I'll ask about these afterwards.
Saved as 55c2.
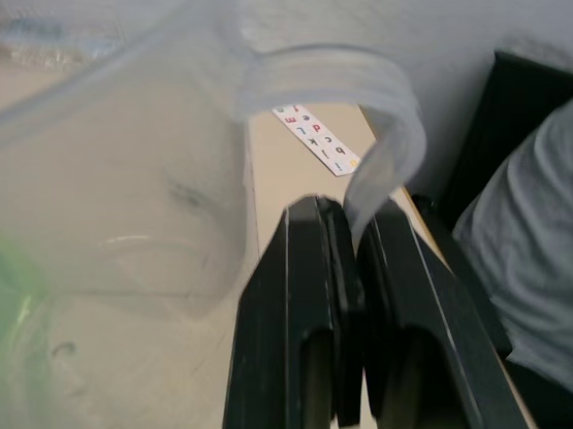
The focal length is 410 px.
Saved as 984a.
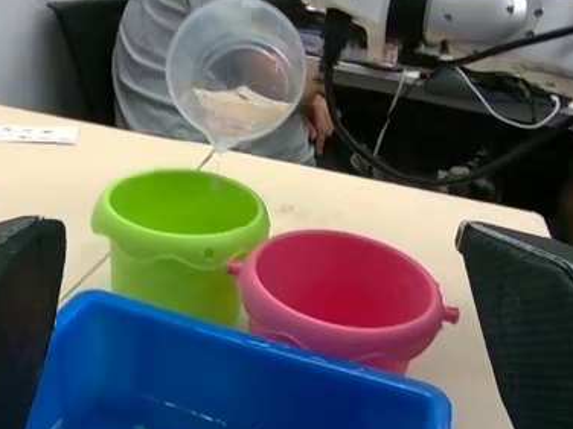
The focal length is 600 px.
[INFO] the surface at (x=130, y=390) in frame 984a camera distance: 30.5 cm
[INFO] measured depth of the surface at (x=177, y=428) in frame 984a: 30.5 cm
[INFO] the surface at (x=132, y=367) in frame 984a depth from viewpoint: 29.9 cm
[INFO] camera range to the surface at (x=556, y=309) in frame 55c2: 55.3 cm
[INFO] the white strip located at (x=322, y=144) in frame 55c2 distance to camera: 46.3 cm
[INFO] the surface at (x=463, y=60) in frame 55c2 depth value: 76.1 cm
